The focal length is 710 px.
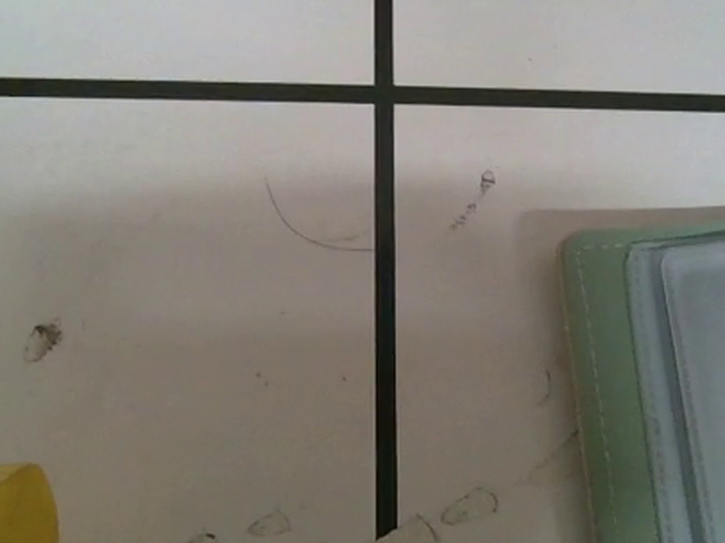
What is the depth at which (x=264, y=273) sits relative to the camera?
0.442ft

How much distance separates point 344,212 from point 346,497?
0.053m

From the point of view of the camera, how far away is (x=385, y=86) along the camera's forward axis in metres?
0.141

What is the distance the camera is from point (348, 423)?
0.131 m

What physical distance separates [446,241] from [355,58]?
4.1 cm

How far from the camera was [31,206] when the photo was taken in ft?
0.443

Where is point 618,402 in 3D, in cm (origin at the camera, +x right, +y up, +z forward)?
(4.7, -2.4, 12.8)

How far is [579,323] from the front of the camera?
0.435 feet

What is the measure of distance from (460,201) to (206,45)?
0.195ft

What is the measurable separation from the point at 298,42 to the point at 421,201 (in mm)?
41

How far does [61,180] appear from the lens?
0.447 ft

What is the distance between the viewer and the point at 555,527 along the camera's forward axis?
5.10 inches

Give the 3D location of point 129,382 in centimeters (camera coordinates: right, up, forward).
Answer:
(-4.2, -2.0, 13.1)

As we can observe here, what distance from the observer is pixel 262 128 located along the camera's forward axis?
5.47 inches

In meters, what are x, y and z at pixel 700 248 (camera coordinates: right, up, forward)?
(0.067, 0.005, 0.137)

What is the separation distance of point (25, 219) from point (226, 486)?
6.2 centimetres

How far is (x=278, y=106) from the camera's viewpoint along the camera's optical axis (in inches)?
5.51

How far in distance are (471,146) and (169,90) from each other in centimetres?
6.1
